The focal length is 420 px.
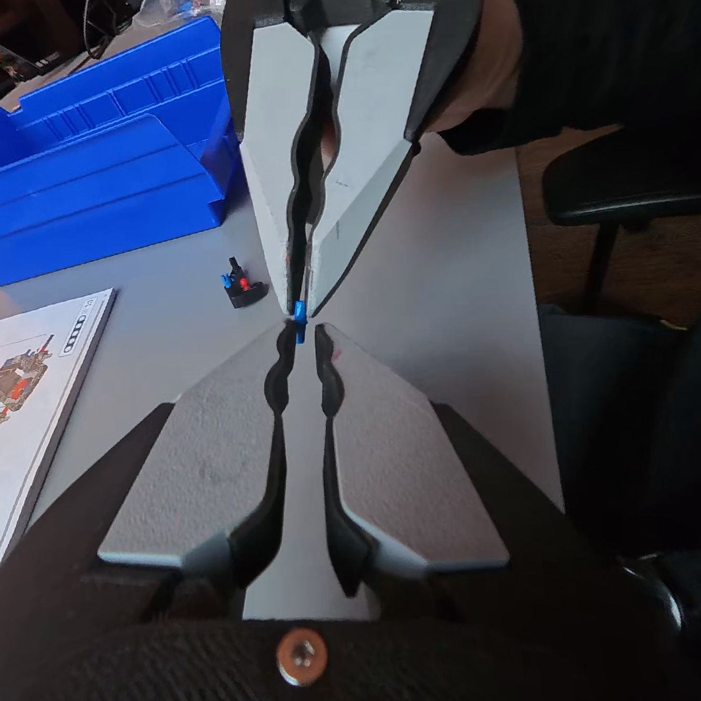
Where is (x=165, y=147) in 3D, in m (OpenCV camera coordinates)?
(-0.135, -0.146, 0.293)

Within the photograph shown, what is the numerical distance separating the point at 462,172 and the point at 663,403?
0.20 m

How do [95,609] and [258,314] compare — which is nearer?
[95,609]

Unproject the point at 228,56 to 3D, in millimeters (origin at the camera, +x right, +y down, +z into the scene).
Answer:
(-46, -107, 153)

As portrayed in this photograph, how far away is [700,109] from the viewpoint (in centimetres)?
28.5

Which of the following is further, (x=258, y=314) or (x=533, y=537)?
(x=258, y=314)

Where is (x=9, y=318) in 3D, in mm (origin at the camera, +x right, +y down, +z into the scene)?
(-311, -29, 349)

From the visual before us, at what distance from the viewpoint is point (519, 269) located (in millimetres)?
246

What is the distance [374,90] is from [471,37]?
0.106ft

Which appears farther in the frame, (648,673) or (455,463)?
(455,463)

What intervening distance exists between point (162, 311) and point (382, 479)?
0.28m

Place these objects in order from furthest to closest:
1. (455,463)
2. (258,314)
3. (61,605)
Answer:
(258,314) > (455,463) > (61,605)

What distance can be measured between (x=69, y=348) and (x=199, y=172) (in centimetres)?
16.7

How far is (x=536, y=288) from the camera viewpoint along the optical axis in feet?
3.65

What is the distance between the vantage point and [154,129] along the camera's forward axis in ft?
0.92

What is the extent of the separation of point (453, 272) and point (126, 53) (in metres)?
0.42

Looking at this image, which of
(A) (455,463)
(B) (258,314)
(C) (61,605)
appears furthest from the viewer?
(B) (258,314)

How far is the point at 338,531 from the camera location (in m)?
0.07

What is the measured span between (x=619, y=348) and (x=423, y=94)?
0.26 m

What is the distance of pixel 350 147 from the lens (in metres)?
0.14

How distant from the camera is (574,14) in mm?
236

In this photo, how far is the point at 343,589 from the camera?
159 millimetres

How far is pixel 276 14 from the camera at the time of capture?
0.493 ft
